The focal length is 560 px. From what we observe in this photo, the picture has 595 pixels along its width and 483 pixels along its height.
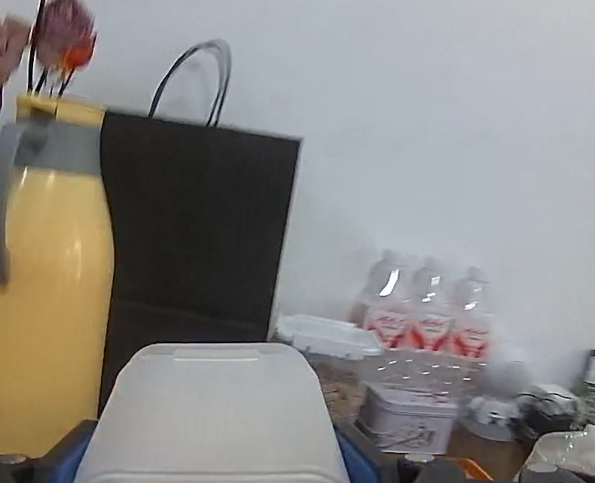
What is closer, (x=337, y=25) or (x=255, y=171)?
(x=255, y=171)

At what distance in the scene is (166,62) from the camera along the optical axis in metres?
0.66

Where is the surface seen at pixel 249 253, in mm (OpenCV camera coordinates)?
(-50, 12, 588)

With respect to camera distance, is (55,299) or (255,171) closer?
(55,299)

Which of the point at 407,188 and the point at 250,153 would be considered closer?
the point at 250,153

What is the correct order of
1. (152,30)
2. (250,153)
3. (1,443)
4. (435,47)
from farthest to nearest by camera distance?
(435,47)
(152,30)
(250,153)
(1,443)

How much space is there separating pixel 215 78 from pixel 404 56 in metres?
0.25

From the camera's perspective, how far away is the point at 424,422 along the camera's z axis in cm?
62.7

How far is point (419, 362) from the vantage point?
2.306 ft

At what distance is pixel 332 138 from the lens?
27.89 inches

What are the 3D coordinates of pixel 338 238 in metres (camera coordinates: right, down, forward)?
(0.053, -0.004, 0.721)

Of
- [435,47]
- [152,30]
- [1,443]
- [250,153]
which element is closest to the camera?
[1,443]

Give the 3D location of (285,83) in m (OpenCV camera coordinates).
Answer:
(-0.012, -0.200, 0.692)

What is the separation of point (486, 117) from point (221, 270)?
1.426 feet

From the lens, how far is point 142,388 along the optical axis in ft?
0.42

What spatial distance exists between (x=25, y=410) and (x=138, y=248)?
0.22 metres

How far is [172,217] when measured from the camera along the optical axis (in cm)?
57.7

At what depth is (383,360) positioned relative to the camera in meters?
0.69

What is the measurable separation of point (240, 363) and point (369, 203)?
23.45 inches

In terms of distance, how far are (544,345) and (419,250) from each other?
0.27 metres

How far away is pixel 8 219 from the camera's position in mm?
404

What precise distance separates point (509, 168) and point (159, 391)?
730mm

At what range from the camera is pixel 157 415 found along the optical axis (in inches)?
4.72
